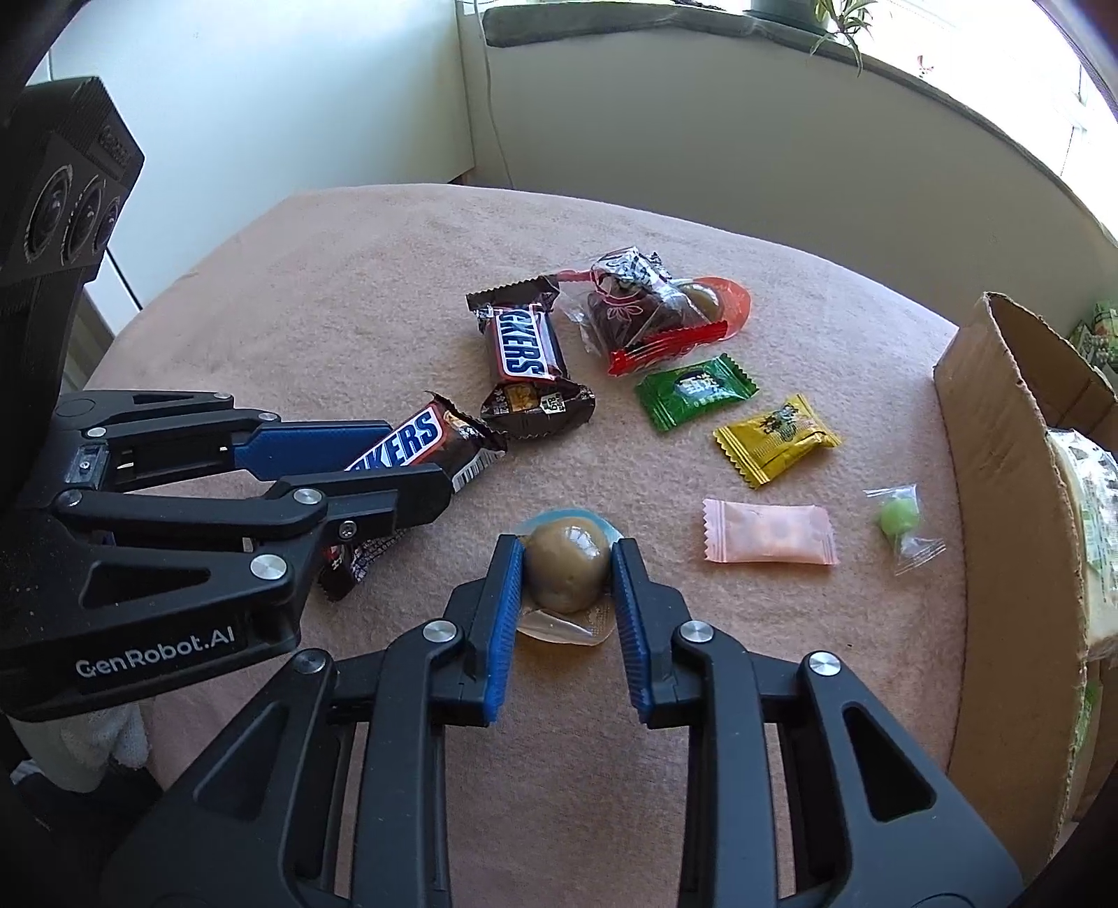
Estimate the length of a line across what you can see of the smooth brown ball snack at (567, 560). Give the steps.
Real size ≈ 2.7 cm
Edge pixels: (567, 517), (567, 613)
Size in the image = 613 - 517 = 96 px
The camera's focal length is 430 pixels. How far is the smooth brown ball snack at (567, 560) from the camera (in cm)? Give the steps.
Depth = focal length × real size / size in the image = 430 × 2.7 / 96 = 12.1 cm
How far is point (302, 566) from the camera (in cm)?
7.0
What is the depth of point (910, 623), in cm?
10.0
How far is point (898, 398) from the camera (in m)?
0.158
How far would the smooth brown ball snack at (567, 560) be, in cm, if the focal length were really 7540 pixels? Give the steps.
Depth = focal length × real size / size in the image = 7540 × 2.7 / 96 = 212.1 cm
